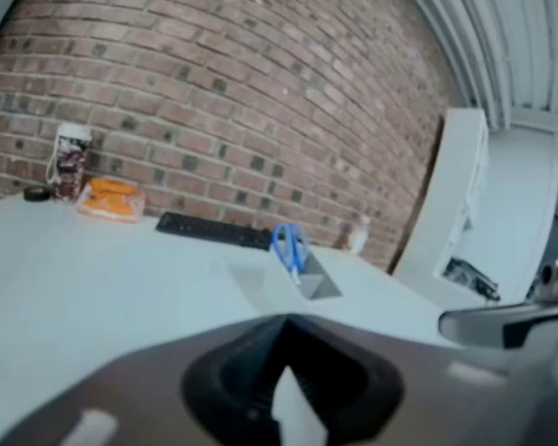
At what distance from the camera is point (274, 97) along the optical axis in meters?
0.498

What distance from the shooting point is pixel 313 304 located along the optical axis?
0.710 ft

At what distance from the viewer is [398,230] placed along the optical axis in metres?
1.070

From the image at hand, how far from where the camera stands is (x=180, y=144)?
0.436 metres

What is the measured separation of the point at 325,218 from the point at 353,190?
18.5cm

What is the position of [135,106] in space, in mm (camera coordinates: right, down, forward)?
(-366, -297, 352)

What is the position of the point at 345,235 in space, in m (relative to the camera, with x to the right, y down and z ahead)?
(0.317, 0.058, 0.835)

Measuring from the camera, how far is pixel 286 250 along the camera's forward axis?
1.034ft

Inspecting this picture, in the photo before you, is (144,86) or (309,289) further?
(144,86)

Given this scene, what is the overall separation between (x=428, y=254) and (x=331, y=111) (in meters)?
1.009

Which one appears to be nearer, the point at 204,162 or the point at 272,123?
the point at 204,162

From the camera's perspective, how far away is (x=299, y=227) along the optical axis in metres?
0.700

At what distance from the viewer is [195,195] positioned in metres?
0.498

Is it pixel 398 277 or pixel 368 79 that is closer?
pixel 368 79

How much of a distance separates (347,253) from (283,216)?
0.344 m

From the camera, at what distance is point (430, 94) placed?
2.746 feet

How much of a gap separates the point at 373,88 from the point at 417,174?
25.87 inches
